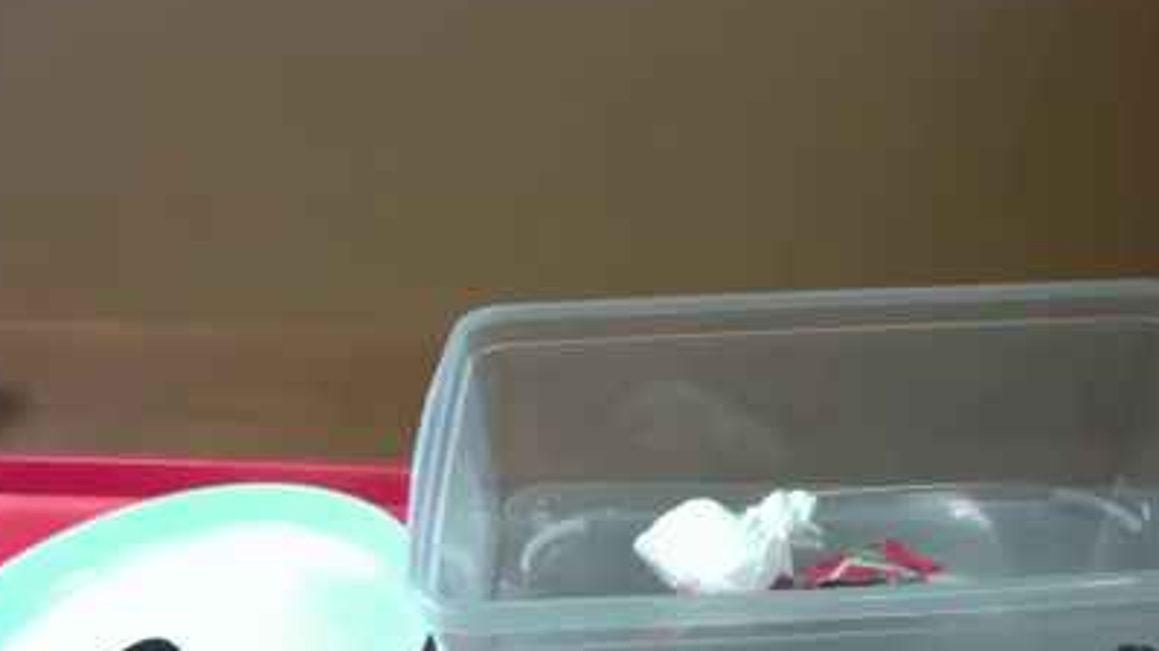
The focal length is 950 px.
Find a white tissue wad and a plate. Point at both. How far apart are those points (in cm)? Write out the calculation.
White tissue wad: pixel (716, 550), depth ≈ 36.2 cm
Plate: pixel (251, 573), depth ≈ 38.6 cm
Offset in the image plane ≈ 19.0 cm
Depth offset = 38.6 − 36.2 = 2.4 cm
Distance = √(offset in the image plane² + depth offset²) = √(19.0² + 2.4²) = 19.2 cm
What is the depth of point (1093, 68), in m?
0.542
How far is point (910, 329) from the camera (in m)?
0.397
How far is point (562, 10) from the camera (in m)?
0.544
